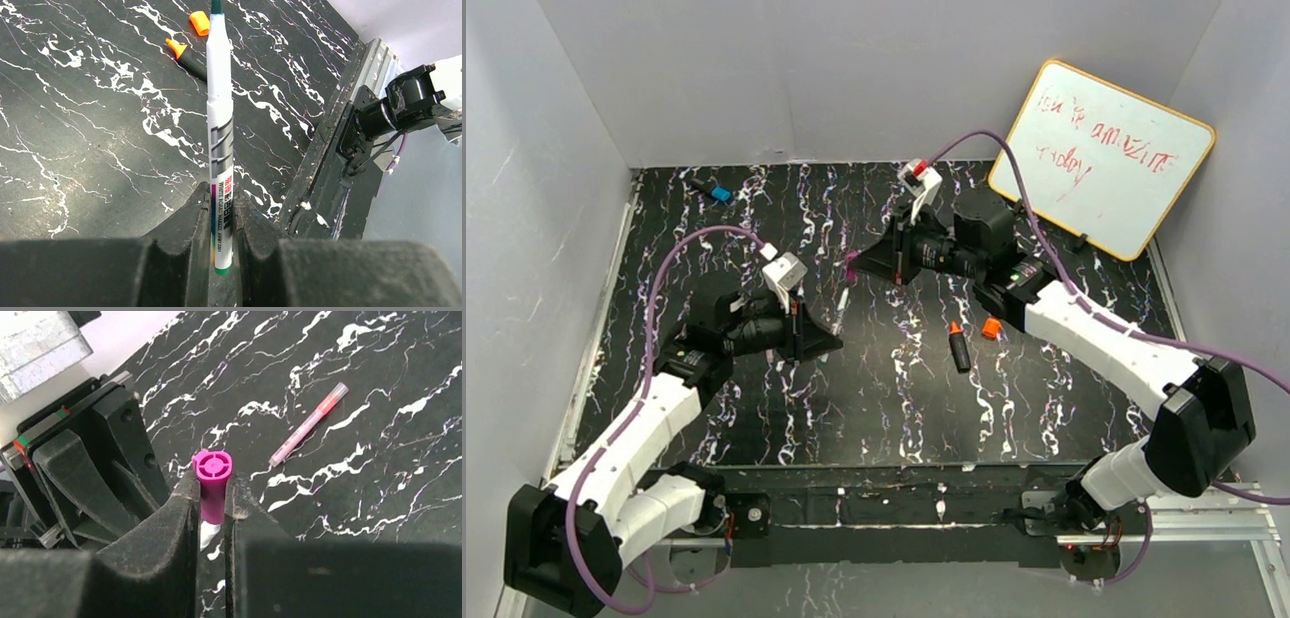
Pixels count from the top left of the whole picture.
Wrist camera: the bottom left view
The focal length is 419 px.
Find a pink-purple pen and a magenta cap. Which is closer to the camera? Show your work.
Pink-purple pen: at (308, 425), depth ≈ 46.2 cm
Magenta cap: at (212, 475), depth ≈ 13.2 cm
Comparison: 13.2 < 46.2
Answer: magenta cap
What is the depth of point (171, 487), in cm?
53.0
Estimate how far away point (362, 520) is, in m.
0.398
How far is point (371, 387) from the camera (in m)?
0.453
